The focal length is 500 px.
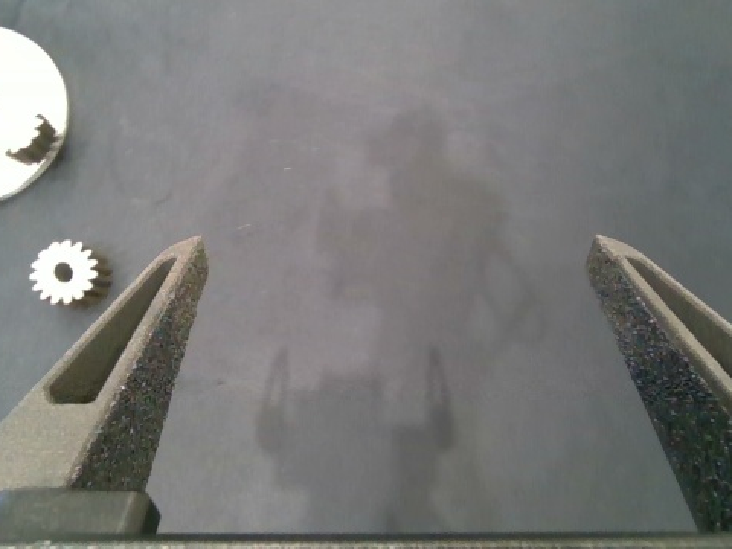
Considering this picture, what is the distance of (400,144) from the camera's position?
0.37m

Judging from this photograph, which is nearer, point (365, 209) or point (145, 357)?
point (145, 357)

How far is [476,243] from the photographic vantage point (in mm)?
364

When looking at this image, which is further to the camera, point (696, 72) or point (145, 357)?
point (696, 72)

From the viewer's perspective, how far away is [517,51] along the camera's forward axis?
0.39 m

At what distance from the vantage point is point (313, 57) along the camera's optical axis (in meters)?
0.38

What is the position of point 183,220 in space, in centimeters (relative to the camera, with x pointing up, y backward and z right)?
(3.9, -35.3, -13.1)

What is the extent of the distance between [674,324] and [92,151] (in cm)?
38.2

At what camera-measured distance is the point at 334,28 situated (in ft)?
1.26

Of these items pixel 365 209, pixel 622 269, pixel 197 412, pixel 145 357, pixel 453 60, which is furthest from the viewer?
pixel 453 60

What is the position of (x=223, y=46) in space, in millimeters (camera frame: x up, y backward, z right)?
(175, -376, -110)

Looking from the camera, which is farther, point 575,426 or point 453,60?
point 453,60

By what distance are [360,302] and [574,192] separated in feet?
0.59

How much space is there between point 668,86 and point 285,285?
13.28 inches

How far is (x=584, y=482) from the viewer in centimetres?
34.2

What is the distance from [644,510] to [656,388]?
12.23 inches

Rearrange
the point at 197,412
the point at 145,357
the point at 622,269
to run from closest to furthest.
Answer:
1. the point at 145,357
2. the point at 622,269
3. the point at 197,412

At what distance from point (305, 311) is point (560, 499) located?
0.22 metres

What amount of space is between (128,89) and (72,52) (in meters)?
0.05

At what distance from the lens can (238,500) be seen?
1.067 feet

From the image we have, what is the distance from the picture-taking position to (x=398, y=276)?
1.170 feet

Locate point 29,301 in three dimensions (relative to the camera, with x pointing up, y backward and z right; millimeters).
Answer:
(-19, -337, -235)

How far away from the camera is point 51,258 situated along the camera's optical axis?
1.045 ft
